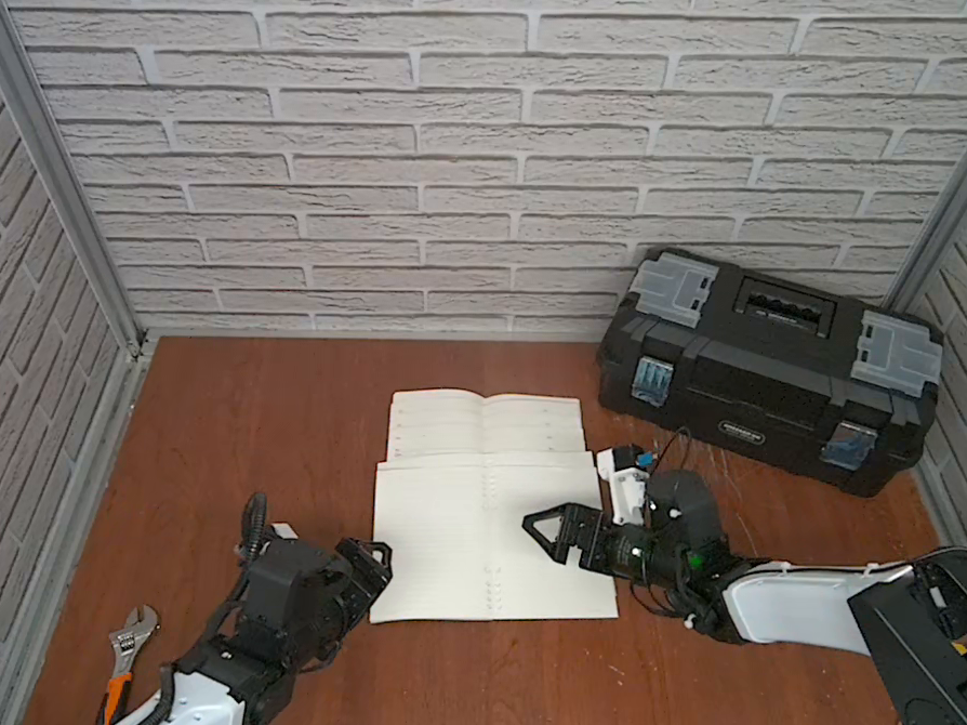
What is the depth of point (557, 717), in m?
0.865
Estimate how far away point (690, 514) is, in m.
0.735
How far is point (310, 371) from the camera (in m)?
1.196
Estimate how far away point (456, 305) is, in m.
1.233
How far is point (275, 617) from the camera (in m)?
0.660
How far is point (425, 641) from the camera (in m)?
0.925
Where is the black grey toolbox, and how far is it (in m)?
(821, 387), 0.957 m
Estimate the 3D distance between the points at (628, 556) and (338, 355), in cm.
58.1
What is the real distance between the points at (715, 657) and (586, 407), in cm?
39.7
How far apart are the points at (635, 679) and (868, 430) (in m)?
0.412
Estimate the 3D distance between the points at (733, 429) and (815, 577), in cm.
45.3
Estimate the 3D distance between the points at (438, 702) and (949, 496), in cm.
77.3
